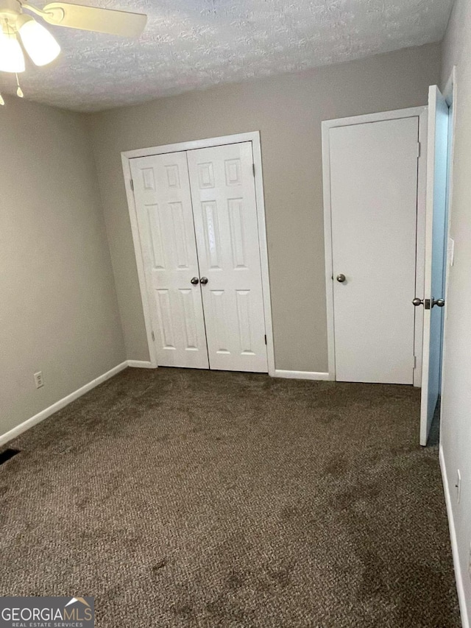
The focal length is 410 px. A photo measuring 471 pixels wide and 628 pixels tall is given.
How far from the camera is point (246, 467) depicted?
95.3 inches

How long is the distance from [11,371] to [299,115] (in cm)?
284

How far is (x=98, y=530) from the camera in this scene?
2.02 meters

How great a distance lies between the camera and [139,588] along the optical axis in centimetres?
167

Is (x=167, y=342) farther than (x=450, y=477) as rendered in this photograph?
Yes

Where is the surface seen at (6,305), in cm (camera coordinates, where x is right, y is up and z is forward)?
(-164, 6, 296)

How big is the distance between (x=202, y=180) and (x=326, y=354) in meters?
1.79

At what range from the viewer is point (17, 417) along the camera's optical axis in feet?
9.98

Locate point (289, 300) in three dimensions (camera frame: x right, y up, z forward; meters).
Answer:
(0.45, 0.12, 3.47)

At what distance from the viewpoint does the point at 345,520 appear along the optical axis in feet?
6.36

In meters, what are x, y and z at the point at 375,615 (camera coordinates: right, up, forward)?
(0.50, -1.08, 1.49)

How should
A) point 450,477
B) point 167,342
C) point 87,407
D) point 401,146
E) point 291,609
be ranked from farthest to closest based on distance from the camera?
point 167,342 > point 87,407 > point 401,146 > point 450,477 > point 291,609

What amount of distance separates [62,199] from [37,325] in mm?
1066

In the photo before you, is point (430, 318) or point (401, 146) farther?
point (401, 146)

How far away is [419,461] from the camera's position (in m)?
2.33

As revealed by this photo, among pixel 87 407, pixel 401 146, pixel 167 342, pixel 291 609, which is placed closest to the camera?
pixel 291 609

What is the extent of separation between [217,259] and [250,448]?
66.4 inches

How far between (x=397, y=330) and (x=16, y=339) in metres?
2.87

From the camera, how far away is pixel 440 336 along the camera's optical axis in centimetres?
278

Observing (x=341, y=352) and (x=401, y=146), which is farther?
(x=341, y=352)

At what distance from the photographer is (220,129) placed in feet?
10.9

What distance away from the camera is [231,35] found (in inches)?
88.2

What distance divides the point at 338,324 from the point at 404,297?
21.3 inches
